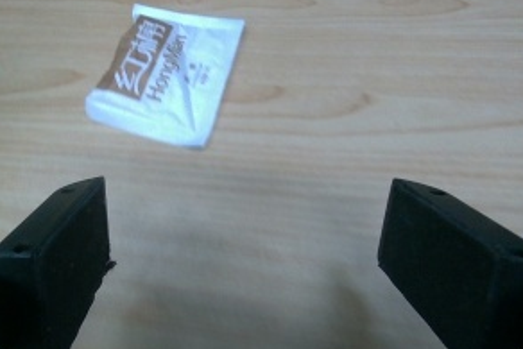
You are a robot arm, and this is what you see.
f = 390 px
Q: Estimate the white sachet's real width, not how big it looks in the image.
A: roughly 0.047 m
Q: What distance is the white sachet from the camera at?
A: roughly 0.155 m
